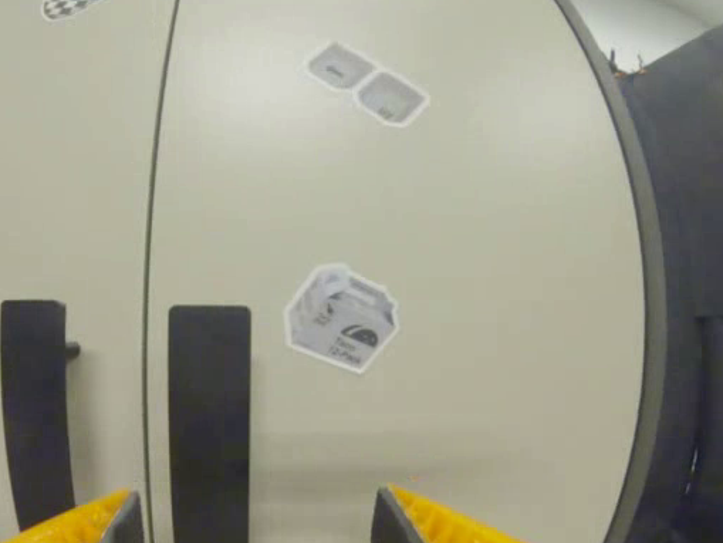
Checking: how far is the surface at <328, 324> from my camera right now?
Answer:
About 190 millimeters from the camera.
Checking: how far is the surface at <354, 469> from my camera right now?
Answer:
About 183 millimeters from the camera.
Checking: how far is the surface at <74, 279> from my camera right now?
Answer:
About 176 millimeters from the camera.
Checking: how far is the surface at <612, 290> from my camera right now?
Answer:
About 214 millimeters from the camera.
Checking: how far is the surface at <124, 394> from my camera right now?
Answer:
About 172 millimeters from the camera.
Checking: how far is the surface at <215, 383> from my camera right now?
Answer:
About 153 millimeters from the camera.
